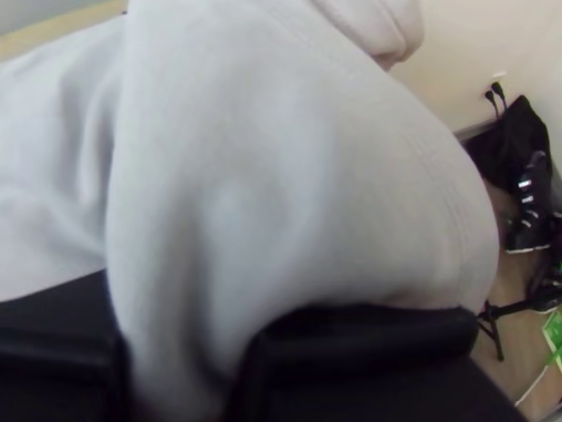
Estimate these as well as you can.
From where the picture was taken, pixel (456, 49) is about 25.5 inches away.
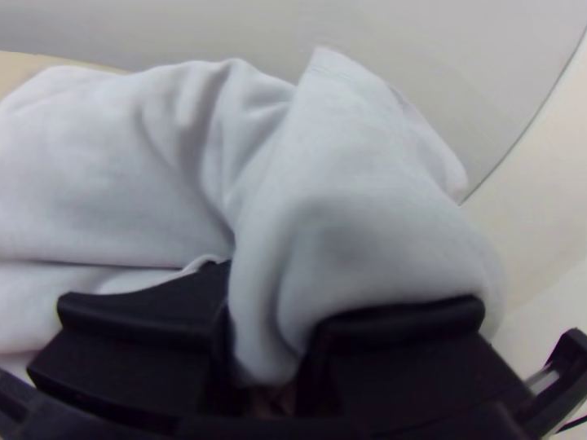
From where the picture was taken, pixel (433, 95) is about 12.4 inches away.
